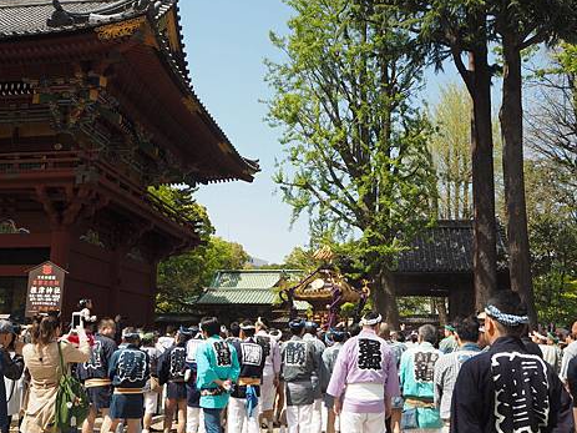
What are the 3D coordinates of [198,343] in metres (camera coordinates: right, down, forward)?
(-1.19, 1.69, 8.32)

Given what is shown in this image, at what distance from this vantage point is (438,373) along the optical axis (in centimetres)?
612

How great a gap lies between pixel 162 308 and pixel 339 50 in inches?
716

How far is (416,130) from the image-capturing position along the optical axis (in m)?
18.0

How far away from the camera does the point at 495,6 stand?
599 inches

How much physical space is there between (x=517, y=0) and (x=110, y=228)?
497 inches

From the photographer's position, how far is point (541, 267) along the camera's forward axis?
25.3m

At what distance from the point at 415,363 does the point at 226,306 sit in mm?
23701

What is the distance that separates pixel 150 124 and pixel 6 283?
6.23 meters

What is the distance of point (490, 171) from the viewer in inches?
701

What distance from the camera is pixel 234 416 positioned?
8.59m

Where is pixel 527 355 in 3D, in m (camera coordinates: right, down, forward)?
(1.29, 0.75, 3.32)

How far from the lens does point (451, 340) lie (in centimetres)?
747

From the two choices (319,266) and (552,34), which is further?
(319,266)

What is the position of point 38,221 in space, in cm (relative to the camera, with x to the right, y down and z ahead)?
(-624, 13, 1588)

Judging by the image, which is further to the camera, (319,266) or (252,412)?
(319,266)

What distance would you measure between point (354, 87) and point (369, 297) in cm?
654

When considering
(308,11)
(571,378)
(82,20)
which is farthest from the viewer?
(308,11)

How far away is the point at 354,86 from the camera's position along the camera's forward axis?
1860 centimetres

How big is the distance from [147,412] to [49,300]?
2.92 metres

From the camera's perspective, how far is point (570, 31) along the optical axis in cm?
1566

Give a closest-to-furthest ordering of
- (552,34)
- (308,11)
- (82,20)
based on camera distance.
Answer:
(82,20) < (552,34) < (308,11)

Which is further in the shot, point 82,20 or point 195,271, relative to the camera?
point 195,271
